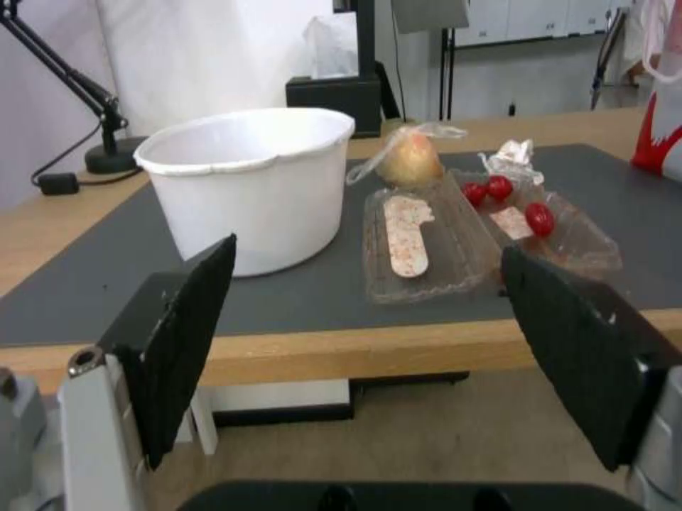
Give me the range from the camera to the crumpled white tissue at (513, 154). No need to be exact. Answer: 0.48 m from the camera.
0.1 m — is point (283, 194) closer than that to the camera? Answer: No.
